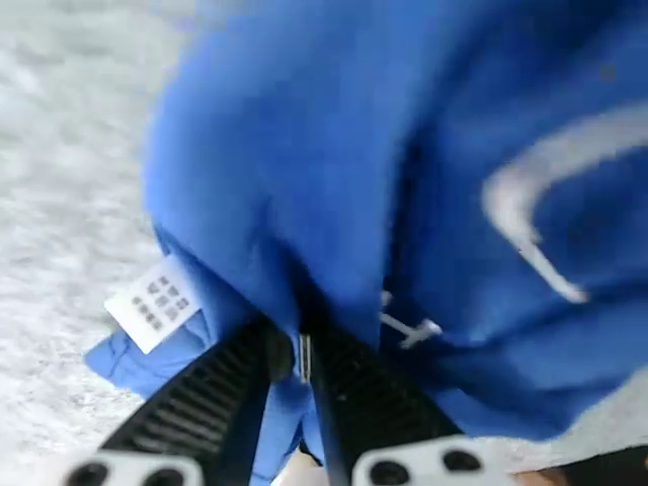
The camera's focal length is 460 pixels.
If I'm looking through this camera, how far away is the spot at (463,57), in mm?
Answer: Approx. 75 mm
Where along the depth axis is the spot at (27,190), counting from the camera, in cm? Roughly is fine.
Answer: Approx. 10 cm
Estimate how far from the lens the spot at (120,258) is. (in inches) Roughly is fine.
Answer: Approx. 4 in
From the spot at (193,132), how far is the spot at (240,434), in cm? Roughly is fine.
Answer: Approx. 6 cm
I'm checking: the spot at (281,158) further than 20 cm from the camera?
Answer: No
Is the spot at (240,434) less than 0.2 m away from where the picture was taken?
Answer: Yes
